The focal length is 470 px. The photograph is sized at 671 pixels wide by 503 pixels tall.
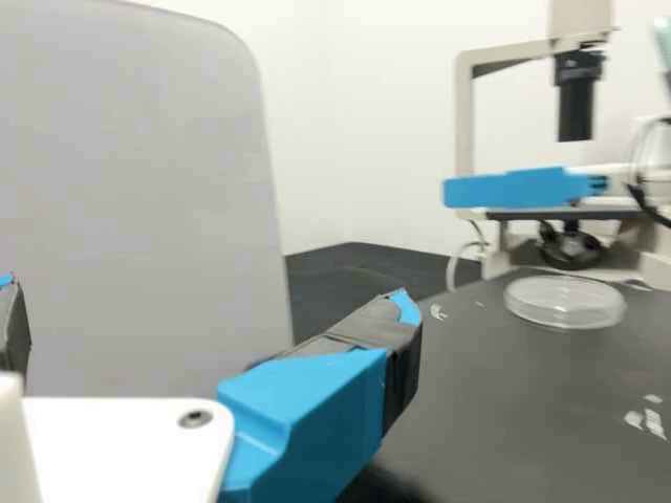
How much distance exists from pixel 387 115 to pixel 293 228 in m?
0.365

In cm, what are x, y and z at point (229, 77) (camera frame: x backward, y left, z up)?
(-33.8, 7.4, 12.6)

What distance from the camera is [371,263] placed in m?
1.049

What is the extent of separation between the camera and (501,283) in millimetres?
462

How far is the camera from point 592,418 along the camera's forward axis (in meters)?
0.242

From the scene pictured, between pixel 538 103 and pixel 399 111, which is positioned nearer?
pixel 538 103

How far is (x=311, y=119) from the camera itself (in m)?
1.206

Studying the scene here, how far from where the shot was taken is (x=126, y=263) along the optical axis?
11.84 inches

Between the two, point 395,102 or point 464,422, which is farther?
point 395,102

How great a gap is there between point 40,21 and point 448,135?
0.874 meters

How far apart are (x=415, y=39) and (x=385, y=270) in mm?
513

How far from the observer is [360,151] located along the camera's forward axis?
120.7 centimetres

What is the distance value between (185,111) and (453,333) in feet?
0.822

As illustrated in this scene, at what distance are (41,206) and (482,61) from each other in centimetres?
52.0

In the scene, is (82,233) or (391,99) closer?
(82,233)

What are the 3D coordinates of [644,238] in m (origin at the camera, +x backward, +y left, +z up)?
(-0.552, -0.361, 0.017)

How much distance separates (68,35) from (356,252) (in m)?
0.939

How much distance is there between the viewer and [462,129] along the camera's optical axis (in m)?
0.614

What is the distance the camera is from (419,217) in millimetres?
1110

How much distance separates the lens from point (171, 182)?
316mm

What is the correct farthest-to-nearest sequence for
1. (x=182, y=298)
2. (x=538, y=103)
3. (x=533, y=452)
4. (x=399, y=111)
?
1. (x=399, y=111)
2. (x=538, y=103)
3. (x=182, y=298)
4. (x=533, y=452)

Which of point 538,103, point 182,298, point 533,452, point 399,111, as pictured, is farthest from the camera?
point 399,111

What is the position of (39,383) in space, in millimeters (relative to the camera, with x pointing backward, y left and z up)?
(-274, 169, -75)
